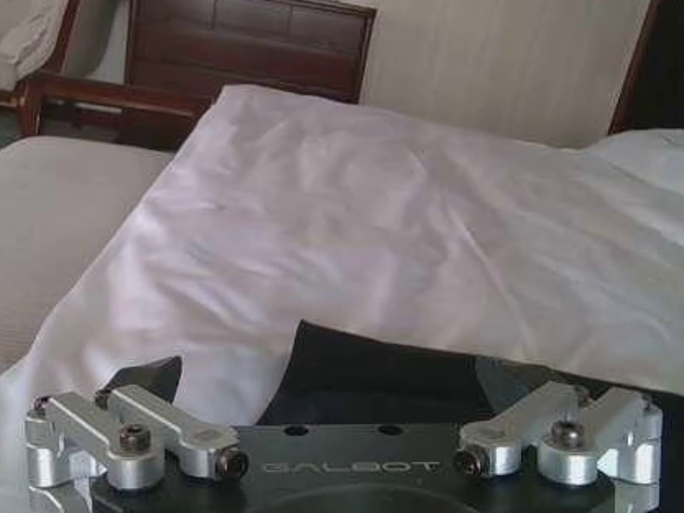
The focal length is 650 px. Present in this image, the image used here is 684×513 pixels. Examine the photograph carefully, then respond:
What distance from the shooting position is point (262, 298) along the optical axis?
0.59 metres

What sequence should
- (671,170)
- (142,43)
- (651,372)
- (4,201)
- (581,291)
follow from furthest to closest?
(142,43) > (671,170) > (4,201) > (581,291) > (651,372)

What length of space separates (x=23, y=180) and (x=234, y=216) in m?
0.70

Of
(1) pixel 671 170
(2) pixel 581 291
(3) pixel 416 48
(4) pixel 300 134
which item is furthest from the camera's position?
(3) pixel 416 48

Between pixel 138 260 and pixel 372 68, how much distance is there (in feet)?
10.38

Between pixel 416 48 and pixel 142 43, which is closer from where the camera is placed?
pixel 142 43

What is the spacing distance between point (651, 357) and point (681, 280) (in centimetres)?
26.2

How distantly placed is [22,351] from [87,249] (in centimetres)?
30.7

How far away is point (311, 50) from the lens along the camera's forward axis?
308.2 cm

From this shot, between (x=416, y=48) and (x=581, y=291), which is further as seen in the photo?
(x=416, y=48)

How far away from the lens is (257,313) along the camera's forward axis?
564 millimetres

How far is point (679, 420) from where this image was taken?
517mm

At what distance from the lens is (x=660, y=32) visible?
3563mm

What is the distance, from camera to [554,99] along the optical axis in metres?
3.78

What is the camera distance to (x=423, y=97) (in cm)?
369.8

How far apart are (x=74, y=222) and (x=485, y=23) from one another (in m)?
3.04

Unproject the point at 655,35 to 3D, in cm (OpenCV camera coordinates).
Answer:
(170.2, -120.8, 357.9)

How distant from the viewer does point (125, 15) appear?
10.377 feet

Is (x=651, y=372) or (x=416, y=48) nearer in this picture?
(x=651, y=372)

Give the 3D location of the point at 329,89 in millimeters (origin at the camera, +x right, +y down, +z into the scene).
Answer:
(-62, -825, 3167)

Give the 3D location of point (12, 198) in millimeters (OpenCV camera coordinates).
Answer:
(-608, -107, 1150)

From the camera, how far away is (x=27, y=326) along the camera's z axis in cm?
78.0

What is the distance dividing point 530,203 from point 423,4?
2734 millimetres
